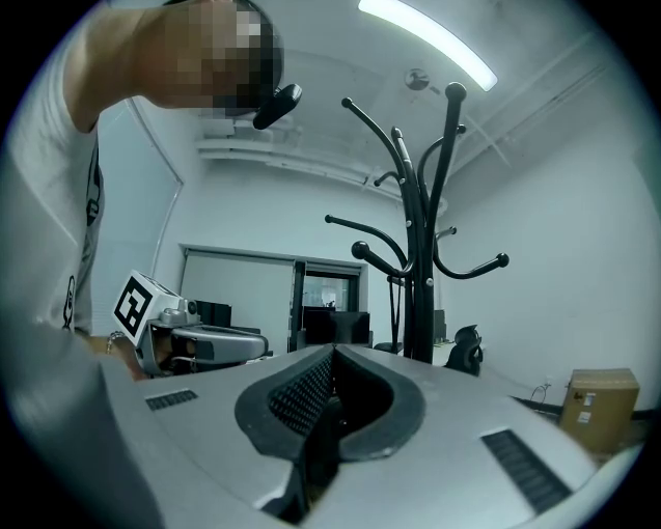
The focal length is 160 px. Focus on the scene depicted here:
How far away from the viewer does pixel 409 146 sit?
6.556 feet

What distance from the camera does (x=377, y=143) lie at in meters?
1.970

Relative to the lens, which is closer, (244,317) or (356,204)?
(244,317)

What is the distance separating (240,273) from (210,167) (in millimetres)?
1575

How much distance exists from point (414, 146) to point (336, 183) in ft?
4.823

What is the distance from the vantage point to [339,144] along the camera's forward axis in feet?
6.524

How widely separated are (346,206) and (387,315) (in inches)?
60.46

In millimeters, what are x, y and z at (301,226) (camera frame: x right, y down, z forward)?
(-346, -450, 1815)

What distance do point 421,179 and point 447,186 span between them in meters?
2.932

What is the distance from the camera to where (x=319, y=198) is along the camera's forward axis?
1.946 meters

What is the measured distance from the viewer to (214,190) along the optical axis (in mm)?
1618

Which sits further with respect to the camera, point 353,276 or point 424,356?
point 353,276

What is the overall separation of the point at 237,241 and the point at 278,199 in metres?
0.705

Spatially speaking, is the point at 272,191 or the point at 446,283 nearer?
the point at 272,191

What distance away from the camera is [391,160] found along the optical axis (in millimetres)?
2237

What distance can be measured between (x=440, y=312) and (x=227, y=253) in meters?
2.822

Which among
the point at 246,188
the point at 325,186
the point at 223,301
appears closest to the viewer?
the point at 223,301

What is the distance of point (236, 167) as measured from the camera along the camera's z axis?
1745 millimetres

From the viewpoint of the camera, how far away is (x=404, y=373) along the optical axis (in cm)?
6.1

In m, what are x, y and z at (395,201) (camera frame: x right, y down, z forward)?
(1.054, -1.017, 2.317)

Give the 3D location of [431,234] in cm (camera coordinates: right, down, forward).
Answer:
(14.6, -4.3, 20.2)

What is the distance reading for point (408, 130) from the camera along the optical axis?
172.5 centimetres

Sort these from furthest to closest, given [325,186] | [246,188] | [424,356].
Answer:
[325,186] > [246,188] > [424,356]
